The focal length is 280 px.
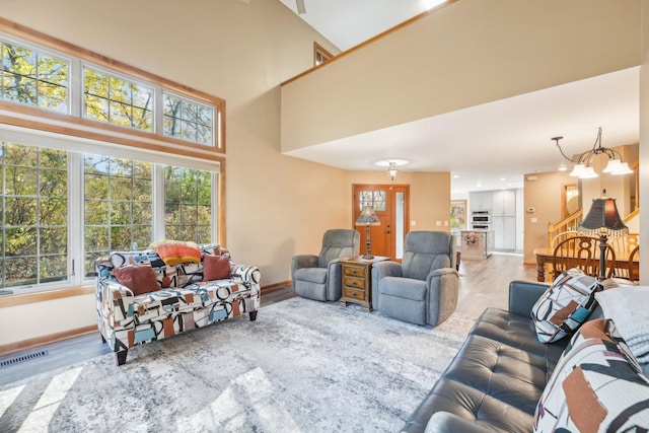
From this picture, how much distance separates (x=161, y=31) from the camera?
3525mm

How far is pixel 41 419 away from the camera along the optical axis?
1.73 metres

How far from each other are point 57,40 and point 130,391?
3378 mm

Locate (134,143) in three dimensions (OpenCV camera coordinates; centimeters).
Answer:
(-228, -88, 334)

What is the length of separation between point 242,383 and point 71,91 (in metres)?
3.41

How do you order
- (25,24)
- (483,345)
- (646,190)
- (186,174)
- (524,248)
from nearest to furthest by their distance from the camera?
(483,345) → (646,190) → (25,24) → (186,174) → (524,248)

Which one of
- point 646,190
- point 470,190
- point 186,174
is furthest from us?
point 470,190

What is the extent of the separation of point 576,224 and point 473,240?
258 centimetres

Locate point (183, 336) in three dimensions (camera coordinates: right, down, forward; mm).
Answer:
(-1490, 1260, 2934)

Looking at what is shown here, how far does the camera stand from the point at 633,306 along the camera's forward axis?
1167 mm

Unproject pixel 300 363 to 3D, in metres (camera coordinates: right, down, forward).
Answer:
(-0.20, 1.25, 2.36)

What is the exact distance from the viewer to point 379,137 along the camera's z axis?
13.2 ft

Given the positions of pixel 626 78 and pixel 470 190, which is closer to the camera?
pixel 626 78

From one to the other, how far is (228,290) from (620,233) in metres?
3.84

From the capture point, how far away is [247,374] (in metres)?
2.20

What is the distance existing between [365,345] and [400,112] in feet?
8.87

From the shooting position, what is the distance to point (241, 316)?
11.3 feet

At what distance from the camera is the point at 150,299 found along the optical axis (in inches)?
101

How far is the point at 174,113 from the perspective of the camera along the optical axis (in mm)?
3801

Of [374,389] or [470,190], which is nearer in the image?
[374,389]

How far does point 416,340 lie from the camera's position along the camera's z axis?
280 centimetres

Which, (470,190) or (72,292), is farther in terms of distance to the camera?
(470,190)

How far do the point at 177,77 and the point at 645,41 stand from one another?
15.4 feet
